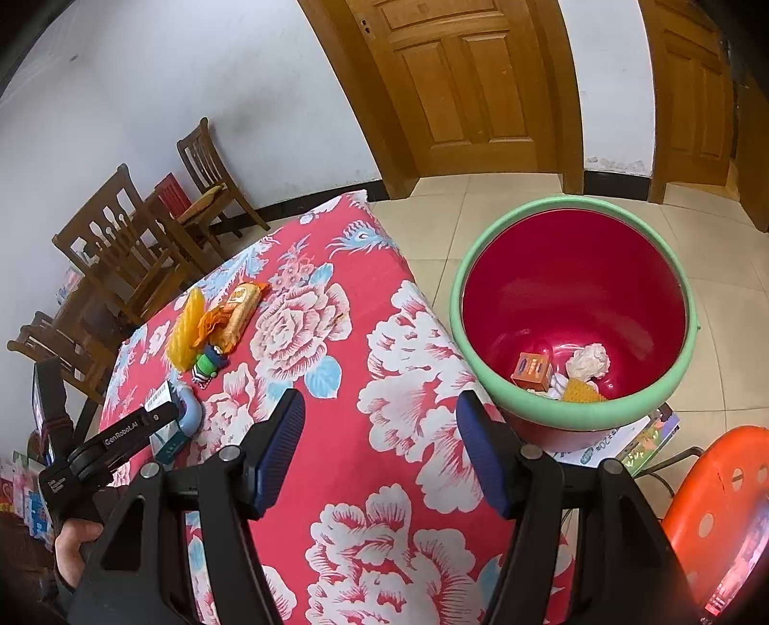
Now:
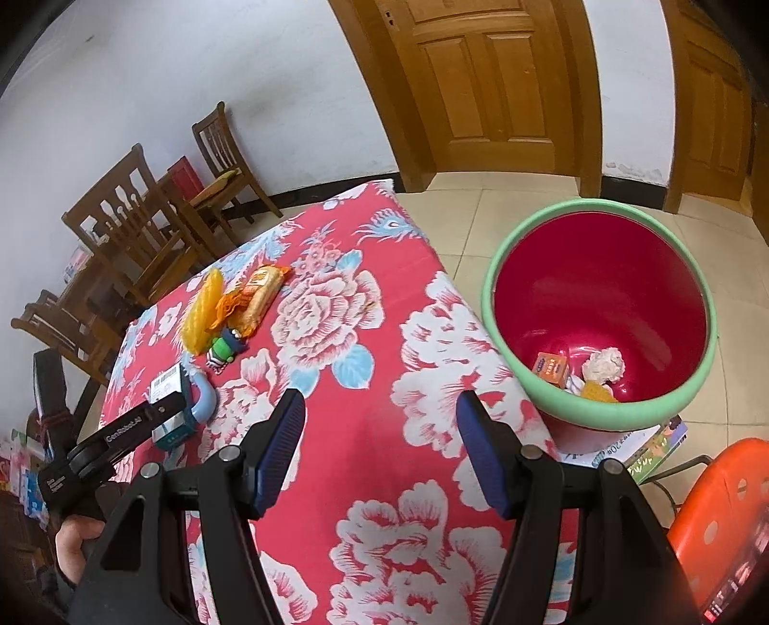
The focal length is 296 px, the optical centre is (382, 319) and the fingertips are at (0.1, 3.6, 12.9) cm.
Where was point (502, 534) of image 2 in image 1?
[465, 536]
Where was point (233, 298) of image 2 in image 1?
[213, 316]
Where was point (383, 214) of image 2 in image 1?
[354, 226]
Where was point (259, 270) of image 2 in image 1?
[238, 287]
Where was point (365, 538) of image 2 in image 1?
[336, 540]
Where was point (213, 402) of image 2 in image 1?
[198, 416]
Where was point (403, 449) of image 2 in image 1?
[369, 454]
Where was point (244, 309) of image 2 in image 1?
[224, 326]
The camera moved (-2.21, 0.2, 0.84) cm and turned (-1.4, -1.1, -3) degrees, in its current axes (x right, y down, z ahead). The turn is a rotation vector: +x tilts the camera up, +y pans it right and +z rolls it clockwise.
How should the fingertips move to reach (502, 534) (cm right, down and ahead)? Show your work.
Match in image 1: (465, 536)
Lens distortion: too large to triangulate
Depth ≈ 11.5 cm
Right of the camera ≈ 6.3 cm
Down from the camera ≈ 11.3 cm
Offset = (right, down, depth) − fingertips = (6.3, 11.3, 11.5) − (0.1, 3.6, 12.9) = (6.2, 7.7, -1.4) cm
Between the fingers? no
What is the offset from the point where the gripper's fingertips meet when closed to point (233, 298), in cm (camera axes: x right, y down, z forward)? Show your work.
Match in image 1: (213, 316)
Lens distortion: too large to triangulate
Depth ≈ 26.3 cm
Right of the camera ≈ -14.5 cm
Down from the camera ≈ -2.0 cm
Offset = (right, down, depth) − fingertips = (-14.5, -2.0, 26.3) − (0.1, 3.6, 12.9) = (-14.6, -5.6, 13.4) cm
Between the fingers? no
